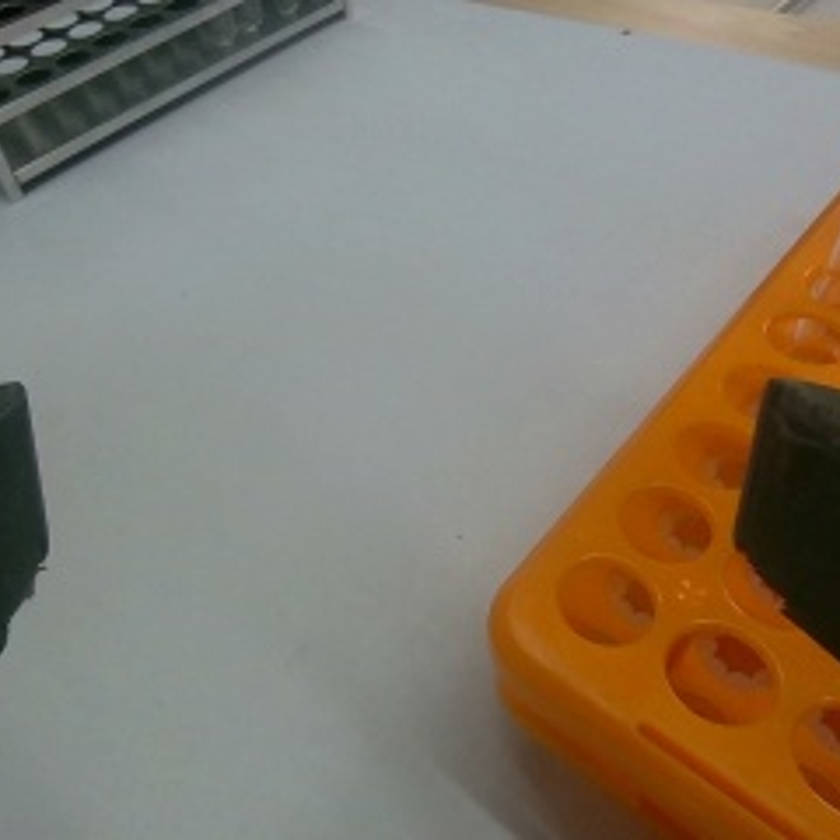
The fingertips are 98mm off the table.
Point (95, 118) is 16mm above the table.
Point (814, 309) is 50mm above the table.
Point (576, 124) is 0mm above the table.
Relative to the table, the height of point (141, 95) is 15mm.
